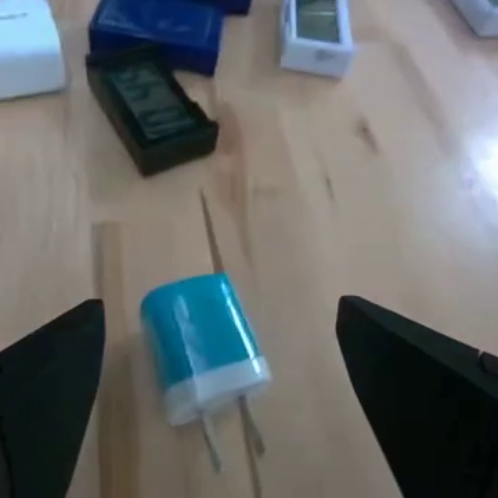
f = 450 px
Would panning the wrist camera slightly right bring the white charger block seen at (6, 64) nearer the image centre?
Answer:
no
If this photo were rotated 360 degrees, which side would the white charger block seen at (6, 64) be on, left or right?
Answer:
left
